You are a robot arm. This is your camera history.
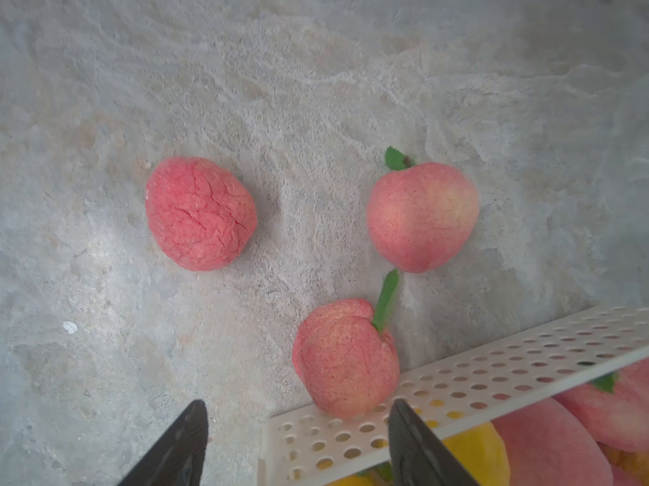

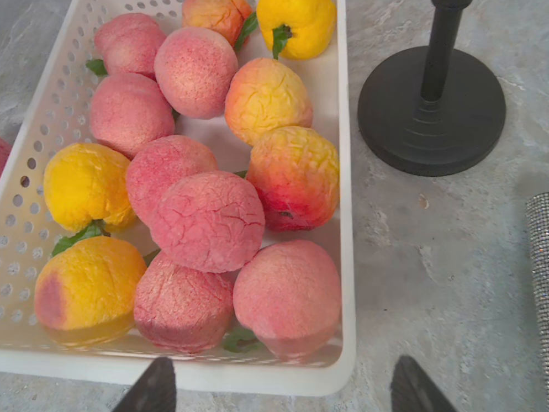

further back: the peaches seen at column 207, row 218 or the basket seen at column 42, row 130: The basket
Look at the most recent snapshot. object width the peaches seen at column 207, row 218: 62mm
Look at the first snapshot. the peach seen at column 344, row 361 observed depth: 153mm
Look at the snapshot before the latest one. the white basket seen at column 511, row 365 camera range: 175mm
